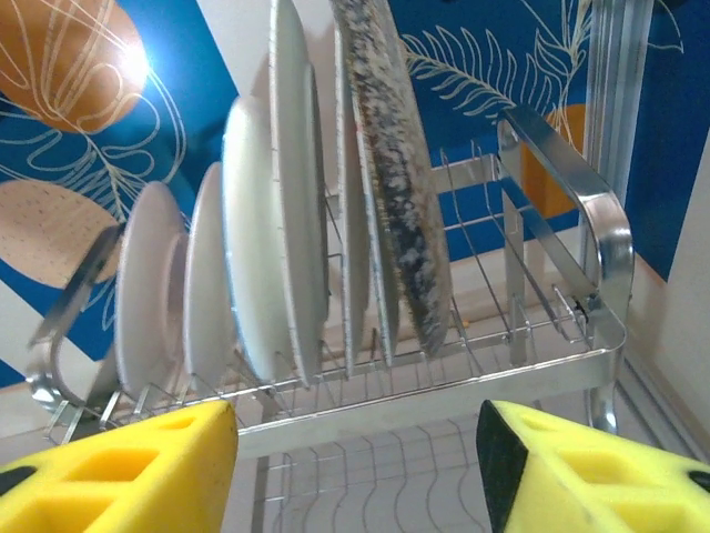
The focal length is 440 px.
direct distance the speckled plate at (399, 200)–the shelf rail at (444, 403)	138mm
the spot at pixel (612, 194) to the spot at pixel (312, 329) dist	189mm
the shelf rail at (444, 403) distance to camera	249mm
front-most of the speckled plate at (399, 200), the spot at pixel (26, 442)	The speckled plate at (399, 200)
the spot at pixel (312, 329) z distance from camera	214mm
